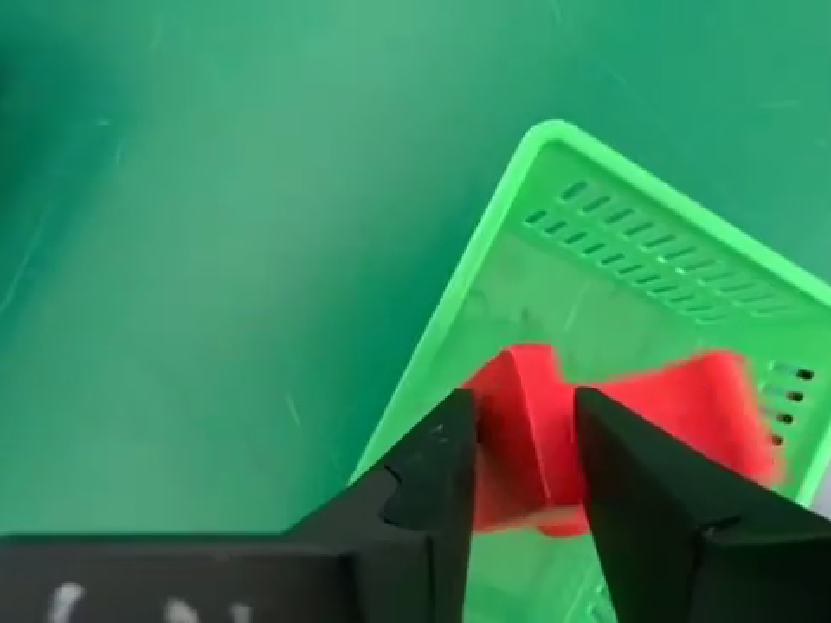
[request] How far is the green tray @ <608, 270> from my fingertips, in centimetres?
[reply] approx 8.6cm
